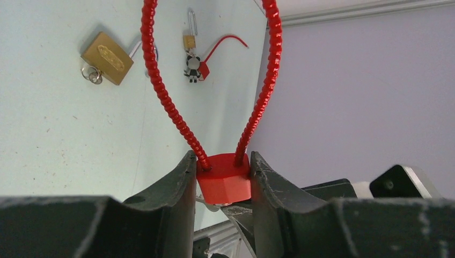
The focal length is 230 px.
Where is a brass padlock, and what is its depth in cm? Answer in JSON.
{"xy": [104, 56], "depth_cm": 34.4}
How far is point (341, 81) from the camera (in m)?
0.72
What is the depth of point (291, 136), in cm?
77.5
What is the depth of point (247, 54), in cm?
73.0
